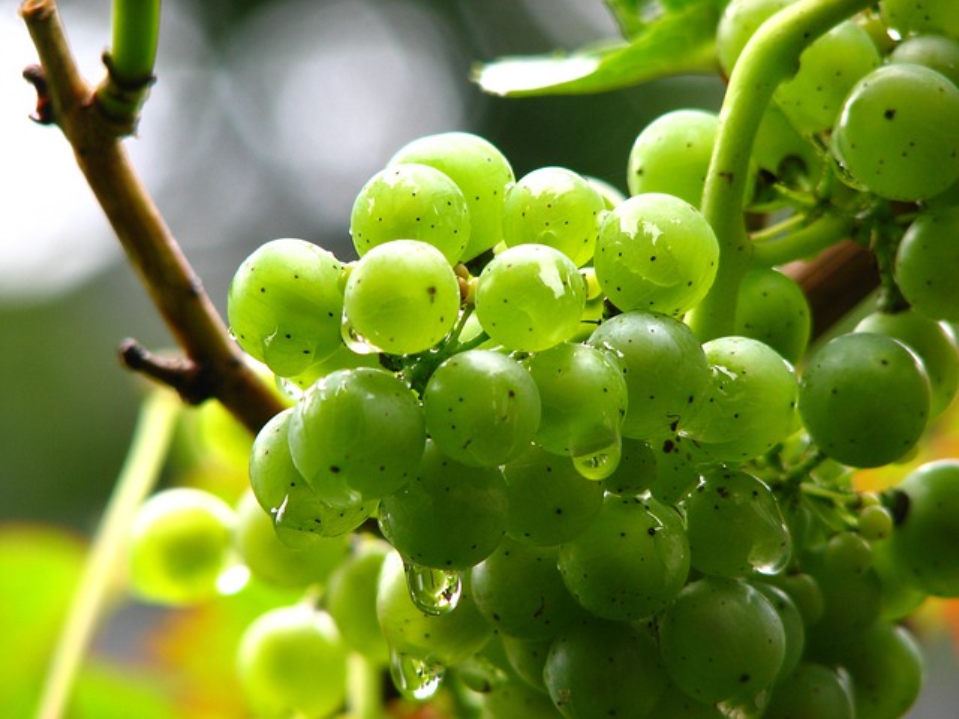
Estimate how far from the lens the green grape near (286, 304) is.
approximately 0.188 m
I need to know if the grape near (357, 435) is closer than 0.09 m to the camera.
nope
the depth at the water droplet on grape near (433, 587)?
approximately 0.193 m
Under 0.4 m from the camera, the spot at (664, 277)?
yep
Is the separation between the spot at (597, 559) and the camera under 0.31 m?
yep
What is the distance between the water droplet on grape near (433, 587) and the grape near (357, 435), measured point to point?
approximately 0.026 m
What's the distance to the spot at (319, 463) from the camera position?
approximately 0.179 m
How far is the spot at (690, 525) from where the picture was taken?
approximately 0.199 m
